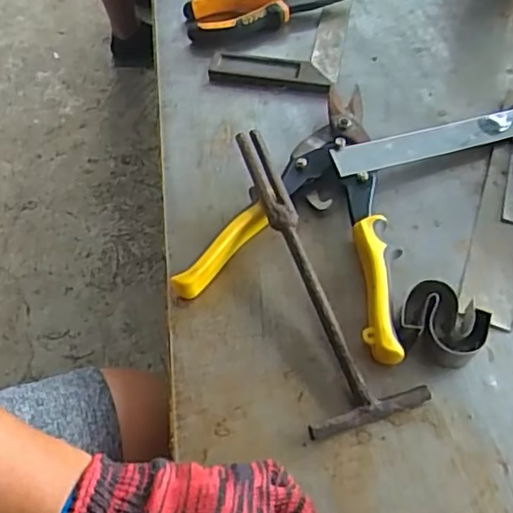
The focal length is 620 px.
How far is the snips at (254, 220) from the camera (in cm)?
46.8
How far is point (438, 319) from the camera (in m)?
0.394
